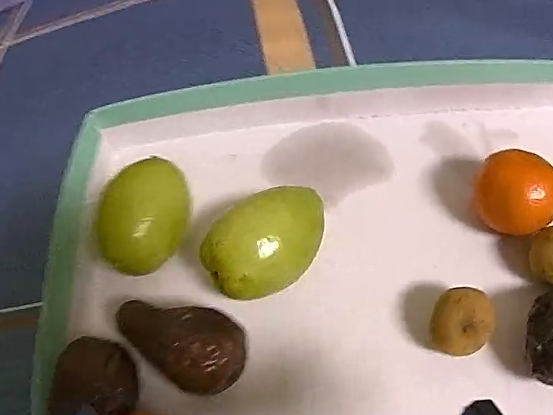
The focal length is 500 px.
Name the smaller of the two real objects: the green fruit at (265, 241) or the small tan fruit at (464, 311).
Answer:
The small tan fruit.
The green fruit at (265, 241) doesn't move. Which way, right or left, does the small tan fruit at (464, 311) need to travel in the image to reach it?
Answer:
Left.
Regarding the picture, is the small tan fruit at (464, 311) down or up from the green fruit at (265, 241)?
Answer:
Down.
